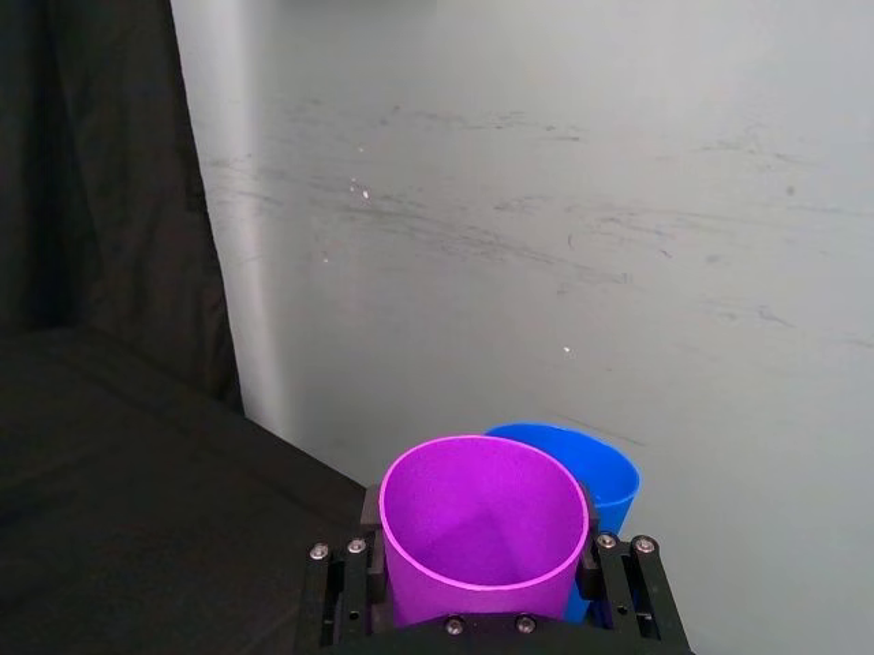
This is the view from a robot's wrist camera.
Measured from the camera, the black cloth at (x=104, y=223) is 758 mm away.
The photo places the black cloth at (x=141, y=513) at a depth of 417 mm.
